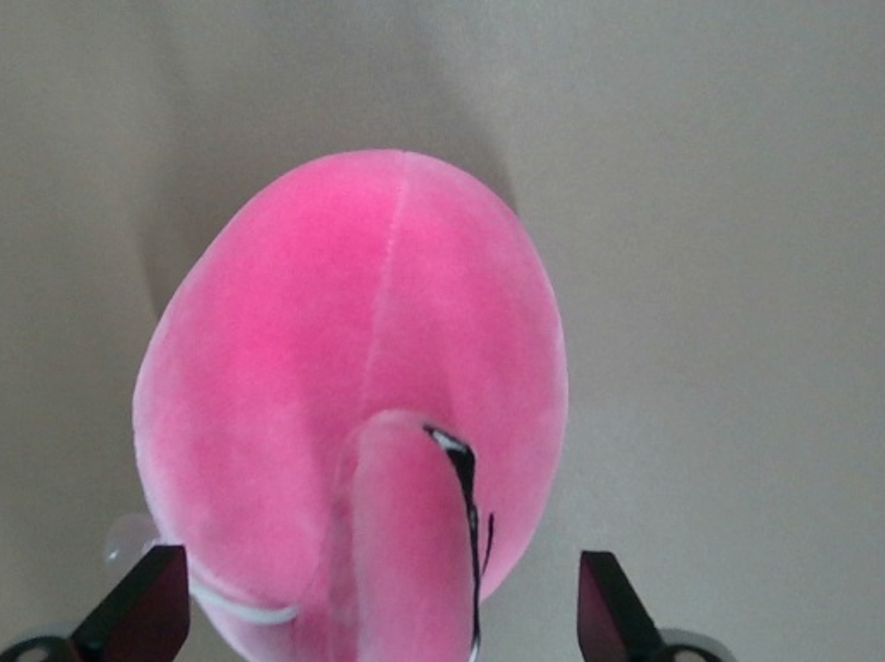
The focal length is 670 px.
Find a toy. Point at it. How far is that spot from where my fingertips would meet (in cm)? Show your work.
Where the fingertips would meet: at (384, 591), depth ~ 16.4 cm
Toy: at (362, 385), depth ~ 16.5 cm
Ahead = object depth - fingertip depth = 16.5 - 16.4 = 0.1 cm
Right of the fingertips ~ -0.6 cm
Down from the fingertips ~ -5.1 cm
Straight-line distance = sqrt(ahead**2 + right**2 + down**2) = sqrt(0.1**2 + (-0.6)**2 + (-5.1)**2) = 5.1 cm
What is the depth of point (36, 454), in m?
0.318
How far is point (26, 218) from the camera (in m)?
0.276
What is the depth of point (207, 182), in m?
0.269
